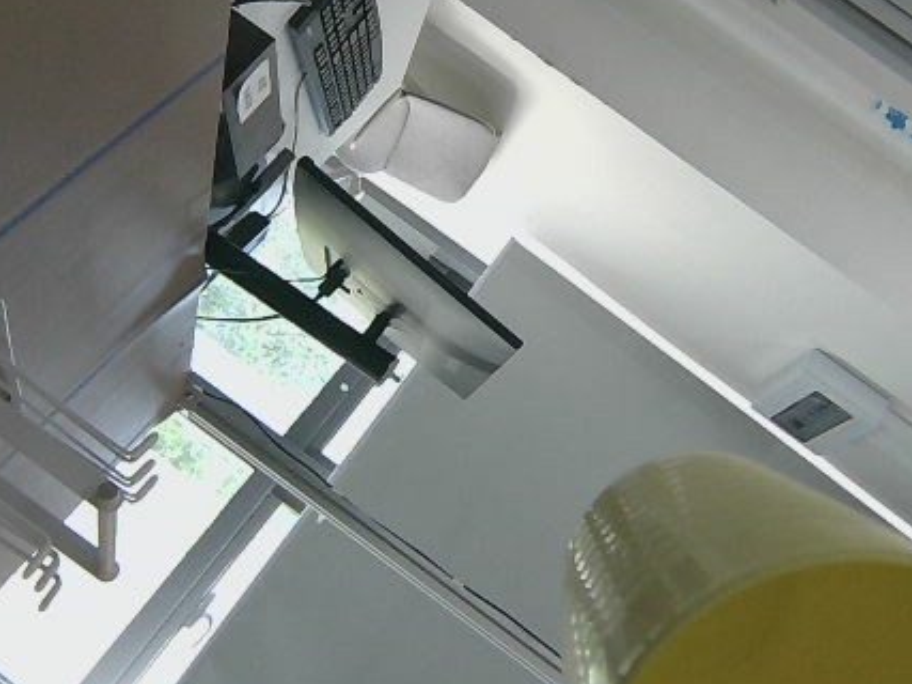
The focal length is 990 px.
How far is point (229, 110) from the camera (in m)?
1.003
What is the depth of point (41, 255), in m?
0.754
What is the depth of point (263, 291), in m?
1.285
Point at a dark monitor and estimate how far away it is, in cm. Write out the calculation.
Position in the image: (451, 334)
Edges: (295, 201), (492, 372)
Span in pixels = √((492 - 295)² + (372 - 201)²) = 261 px
Actual span ≈ 31.5 cm
Distance from the camera = focal length · actual span / span in pixels = 990 · 31.5 / 261 = 119.5 cm
